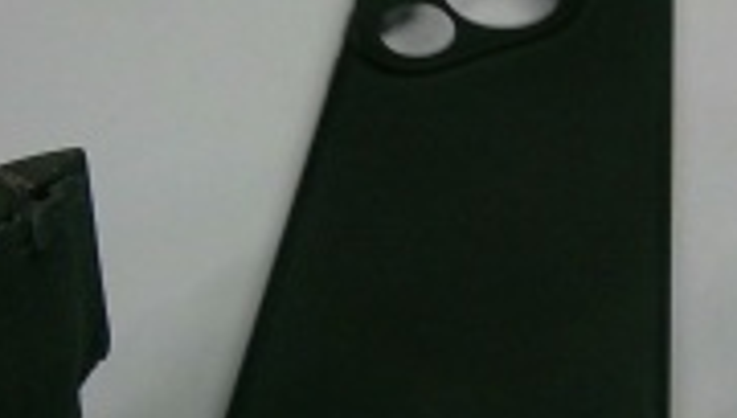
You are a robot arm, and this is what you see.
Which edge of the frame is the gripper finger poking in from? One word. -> Left
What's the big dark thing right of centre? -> It's a black phone case with camera cutouts at the top.
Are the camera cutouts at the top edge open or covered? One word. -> Open
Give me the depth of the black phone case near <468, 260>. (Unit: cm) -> 17
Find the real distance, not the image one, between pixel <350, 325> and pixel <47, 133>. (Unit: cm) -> 9
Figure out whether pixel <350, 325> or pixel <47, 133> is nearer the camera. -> pixel <350, 325>
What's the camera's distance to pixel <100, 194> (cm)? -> 20
